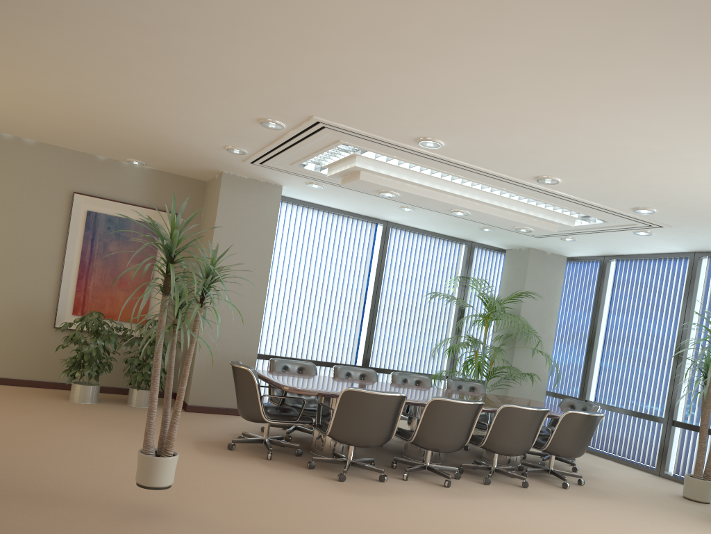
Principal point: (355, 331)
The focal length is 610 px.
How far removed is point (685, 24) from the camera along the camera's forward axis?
9.45 ft

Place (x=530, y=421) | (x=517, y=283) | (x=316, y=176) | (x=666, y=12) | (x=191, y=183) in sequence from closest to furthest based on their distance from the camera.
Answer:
(x=666, y=12) → (x=530, y=421) → (x=316, y=176) → (x=191, y=183) → (x=517, y=283)

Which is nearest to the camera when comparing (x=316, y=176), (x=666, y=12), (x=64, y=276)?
(x=666, y=12)

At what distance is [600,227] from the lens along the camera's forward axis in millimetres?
7566

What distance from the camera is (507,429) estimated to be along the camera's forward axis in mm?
6146

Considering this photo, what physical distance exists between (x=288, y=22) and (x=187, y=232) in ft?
17.5

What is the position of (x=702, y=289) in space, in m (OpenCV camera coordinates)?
(4.64, -0.57, 8.18)

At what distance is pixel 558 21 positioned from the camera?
303 centimetres

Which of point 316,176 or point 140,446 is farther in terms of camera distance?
point 316,176

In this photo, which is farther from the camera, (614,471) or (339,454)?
(614,471)

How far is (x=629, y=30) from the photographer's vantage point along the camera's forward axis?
9.85ft

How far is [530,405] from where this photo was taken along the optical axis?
7.51m

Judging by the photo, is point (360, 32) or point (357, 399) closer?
point (360, 32)

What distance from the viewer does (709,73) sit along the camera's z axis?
3308 mm

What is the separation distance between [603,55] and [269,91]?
94.5 inches

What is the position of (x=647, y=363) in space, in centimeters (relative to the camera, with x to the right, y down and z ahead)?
(419, 45, 878)

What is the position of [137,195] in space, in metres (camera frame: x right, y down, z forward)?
(-2.89, -1.80, 8.09)

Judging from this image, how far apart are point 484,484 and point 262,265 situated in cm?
390

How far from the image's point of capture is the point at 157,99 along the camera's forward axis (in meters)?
5.21

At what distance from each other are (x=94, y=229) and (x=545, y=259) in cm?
679

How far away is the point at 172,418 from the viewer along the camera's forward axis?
3.92m

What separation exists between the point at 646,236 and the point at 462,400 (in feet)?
12.3

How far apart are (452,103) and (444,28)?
1039 millimetres
